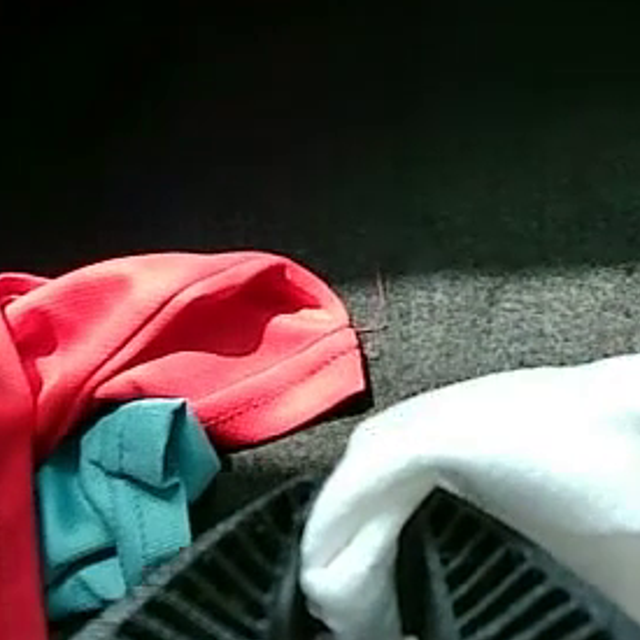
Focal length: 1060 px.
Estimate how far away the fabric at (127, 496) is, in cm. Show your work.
Actual size ~ 4.8 cm
Edge pixels: (43, 551), (211, 442)
Size in the image = sqrt((211 - 43)**2 + (551 - 442)**2) = 200 px
Distance from the camera = focal length * actual size / size in the image = 1060 * 4.8 / 200 = 25.4 cm
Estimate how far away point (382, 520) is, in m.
0.122
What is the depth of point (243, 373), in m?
0.285
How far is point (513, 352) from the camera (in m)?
0.276
